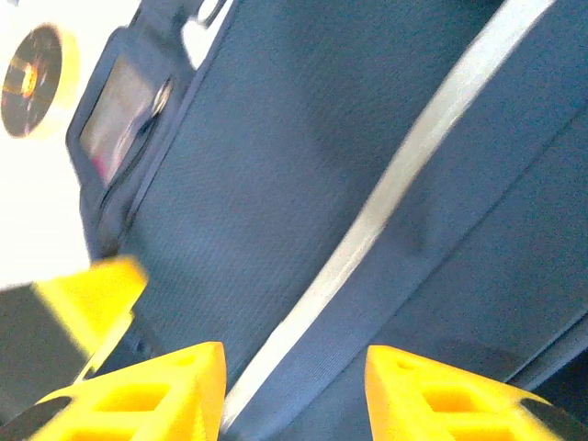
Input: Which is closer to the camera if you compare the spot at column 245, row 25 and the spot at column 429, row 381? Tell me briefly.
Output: the spot at column 429, row 381
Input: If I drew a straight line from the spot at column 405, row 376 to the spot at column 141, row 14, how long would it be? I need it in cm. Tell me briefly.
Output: Just about 28.6 cm.
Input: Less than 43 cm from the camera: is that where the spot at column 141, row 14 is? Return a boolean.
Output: True
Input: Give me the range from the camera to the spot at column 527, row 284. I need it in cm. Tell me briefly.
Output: Maybe 10.4 cm.
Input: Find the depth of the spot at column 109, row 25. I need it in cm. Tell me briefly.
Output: Maybe 41.8 cm.
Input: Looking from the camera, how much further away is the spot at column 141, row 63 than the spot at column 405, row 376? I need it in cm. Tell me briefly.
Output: Approximately 18.1 cm.
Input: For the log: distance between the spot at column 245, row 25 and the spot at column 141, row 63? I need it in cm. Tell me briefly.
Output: approx 13.5 cm
